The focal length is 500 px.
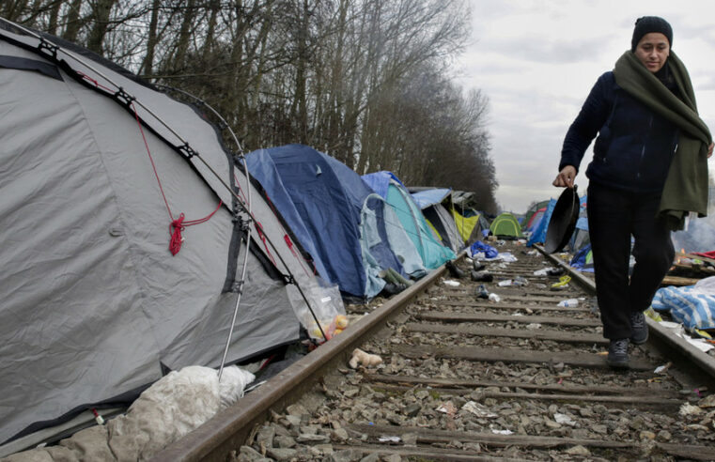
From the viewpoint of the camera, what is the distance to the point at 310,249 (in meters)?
5.76

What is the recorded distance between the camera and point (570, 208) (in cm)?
335

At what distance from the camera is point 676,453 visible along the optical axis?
1.95m

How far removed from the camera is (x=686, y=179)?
271 cm

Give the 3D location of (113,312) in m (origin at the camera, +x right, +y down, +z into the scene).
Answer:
(-1.23, 0.41, 2.50)

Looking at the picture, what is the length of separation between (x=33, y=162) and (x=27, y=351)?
2.97 ft

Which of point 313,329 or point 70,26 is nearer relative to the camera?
point 313,329

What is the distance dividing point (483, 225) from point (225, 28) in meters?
21.5

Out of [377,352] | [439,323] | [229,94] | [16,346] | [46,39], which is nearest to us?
[16,346]

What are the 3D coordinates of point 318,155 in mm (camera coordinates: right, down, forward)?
(-511, -980, 6449)

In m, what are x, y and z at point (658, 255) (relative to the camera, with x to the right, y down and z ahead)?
(1.77, 0.15, 2.93)

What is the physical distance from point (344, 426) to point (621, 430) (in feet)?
4.08

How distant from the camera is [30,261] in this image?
2.26 m

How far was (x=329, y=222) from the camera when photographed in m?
6.29

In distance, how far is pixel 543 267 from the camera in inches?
461

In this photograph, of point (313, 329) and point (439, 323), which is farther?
point (439, 323)

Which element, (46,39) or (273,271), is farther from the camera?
(273,271)

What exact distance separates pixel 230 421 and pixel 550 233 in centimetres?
256

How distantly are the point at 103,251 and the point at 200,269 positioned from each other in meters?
0.63

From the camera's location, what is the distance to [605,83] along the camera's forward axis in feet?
10.1

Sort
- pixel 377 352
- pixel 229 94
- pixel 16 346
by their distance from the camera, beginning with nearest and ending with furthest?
1. pixel 16 346
2. pixel 377 352
3. pixel 229 94

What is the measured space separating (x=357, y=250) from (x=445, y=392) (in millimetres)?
3472

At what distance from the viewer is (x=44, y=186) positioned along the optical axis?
2.42 metres
